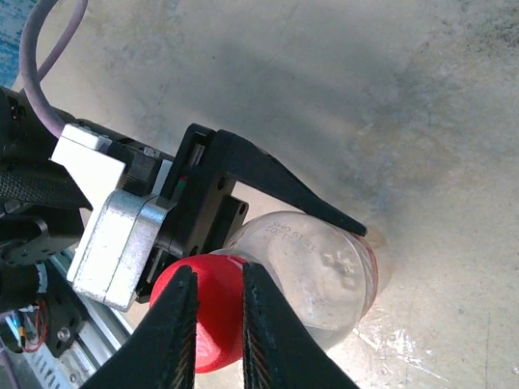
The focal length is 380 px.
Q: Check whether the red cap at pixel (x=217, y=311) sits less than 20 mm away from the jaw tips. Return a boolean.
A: true
